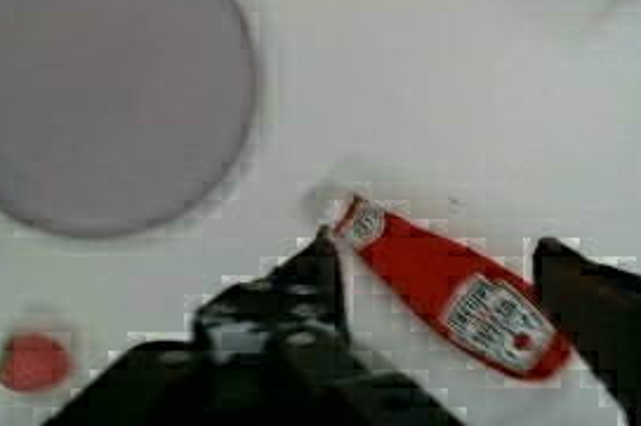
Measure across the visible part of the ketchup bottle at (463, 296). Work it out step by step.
Physical span ≈ 19.4 cm
Opposite edges: (340, 219), (565, 360)
Span in the image = √((565 − 340)² + (360 − 219)²) = 266 px
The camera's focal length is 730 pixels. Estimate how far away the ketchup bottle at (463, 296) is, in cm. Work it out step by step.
Depth = focal length × physical span ÷ span in the image = 730 × 19.4 ÷ 266 = 53.2 cm
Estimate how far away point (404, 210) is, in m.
0.58
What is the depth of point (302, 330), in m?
0.11
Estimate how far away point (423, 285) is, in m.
0.56
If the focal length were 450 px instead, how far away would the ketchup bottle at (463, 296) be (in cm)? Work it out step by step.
Depth = focal length × physical span ÷ span in the image = 450 × 19.4 ÷ 266 = 32.8 cm
